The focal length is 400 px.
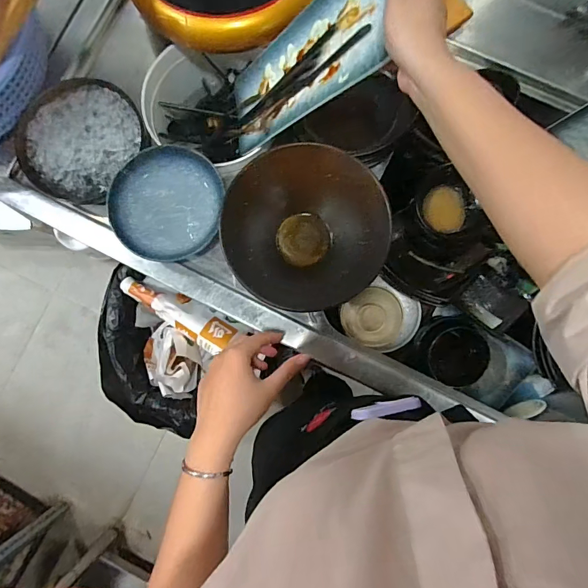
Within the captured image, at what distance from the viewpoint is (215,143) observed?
720 millimetres

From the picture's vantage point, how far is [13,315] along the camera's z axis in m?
1.403

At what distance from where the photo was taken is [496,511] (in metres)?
0.198

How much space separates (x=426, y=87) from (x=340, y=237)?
0.803ft

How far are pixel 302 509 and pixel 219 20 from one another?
2.185 feet

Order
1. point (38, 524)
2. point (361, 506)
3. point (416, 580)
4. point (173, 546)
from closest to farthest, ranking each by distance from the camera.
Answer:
point (416, 580), point (361, 506), point (173, 546), point (38, 524)

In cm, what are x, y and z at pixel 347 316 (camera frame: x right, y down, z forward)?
(8.3, 3.6, 63.2)

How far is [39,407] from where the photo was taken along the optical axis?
1.381 meters

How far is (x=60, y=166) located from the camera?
61.9cm

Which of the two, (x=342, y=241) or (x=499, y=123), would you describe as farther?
(x=342, y=241)

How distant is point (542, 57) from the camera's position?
721 millimetres

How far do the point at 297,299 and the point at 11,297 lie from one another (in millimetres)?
1301

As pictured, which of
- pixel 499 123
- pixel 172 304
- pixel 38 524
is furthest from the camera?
pixel 38 524

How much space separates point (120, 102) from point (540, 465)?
70.0cm

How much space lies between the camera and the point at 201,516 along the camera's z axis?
0.379 meters

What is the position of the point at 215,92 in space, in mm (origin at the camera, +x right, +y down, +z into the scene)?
(-148, -375, 744)

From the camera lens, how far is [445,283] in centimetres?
63.7

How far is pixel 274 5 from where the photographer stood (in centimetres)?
61.1

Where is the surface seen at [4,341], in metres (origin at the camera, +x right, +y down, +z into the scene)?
(-1.055, 0.171, 1.414)

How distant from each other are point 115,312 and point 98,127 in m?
0.456

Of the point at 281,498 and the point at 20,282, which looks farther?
the point at 20,282

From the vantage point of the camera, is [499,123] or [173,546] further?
[173,546]

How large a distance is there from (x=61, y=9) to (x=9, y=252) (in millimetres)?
1015
